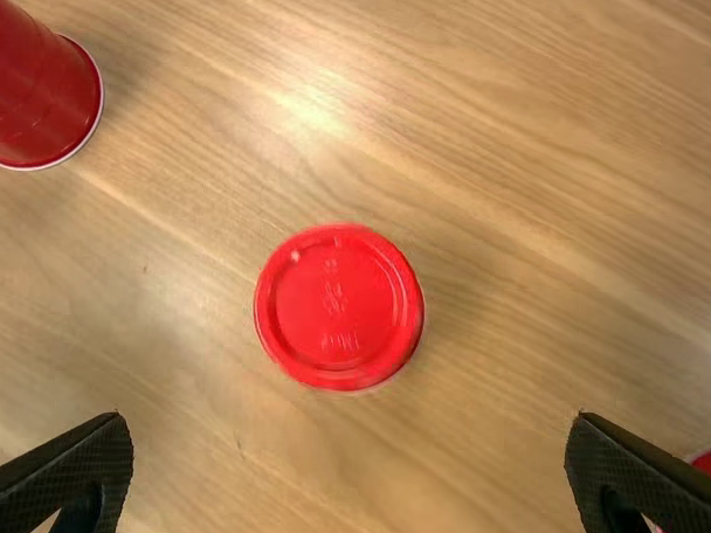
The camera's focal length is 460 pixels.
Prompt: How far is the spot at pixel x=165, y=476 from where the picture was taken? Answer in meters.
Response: 0.268 m

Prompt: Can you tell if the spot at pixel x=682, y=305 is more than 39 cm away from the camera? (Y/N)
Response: N

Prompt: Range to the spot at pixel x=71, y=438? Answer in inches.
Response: 3.0 in

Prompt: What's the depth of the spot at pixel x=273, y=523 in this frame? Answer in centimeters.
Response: 26.4 cm

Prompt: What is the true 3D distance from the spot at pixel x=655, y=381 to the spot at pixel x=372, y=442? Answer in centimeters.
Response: 17.3 cm

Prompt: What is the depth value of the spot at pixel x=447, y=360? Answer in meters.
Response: 0.275 m

